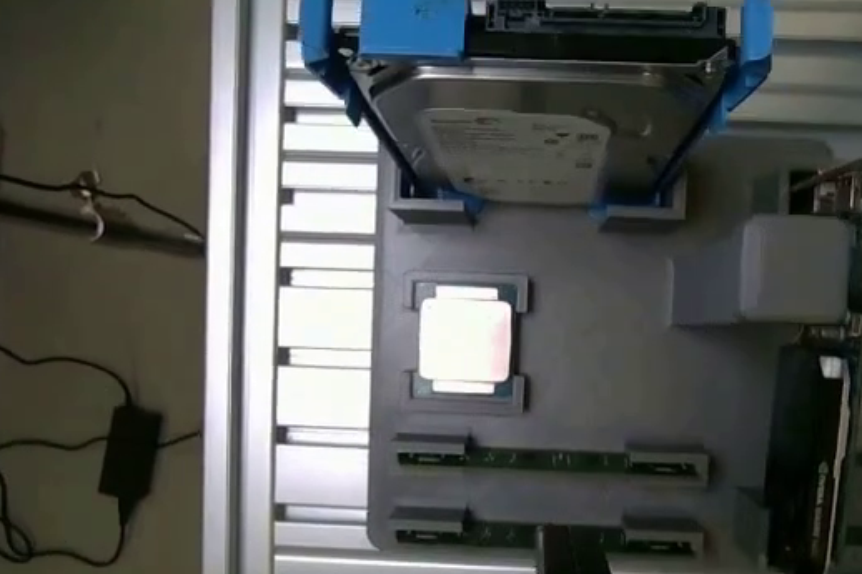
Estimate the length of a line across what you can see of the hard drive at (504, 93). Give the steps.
Physical span ≈ 11.3 cm
Endpoints: (327, 86), (738, 103)
Span in the image = √((738 - 327)² + (103 - 86)²) = 411 px
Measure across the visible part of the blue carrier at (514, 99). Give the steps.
Physical span ≈ 11.3 cm
Endpoints: (333, 92), (732, 109)
Span in the image = √((732 - 333)² + (109 - 92)²) = 399 px
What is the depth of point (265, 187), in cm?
32.6
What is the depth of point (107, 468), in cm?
118.3
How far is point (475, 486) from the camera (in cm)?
31.9
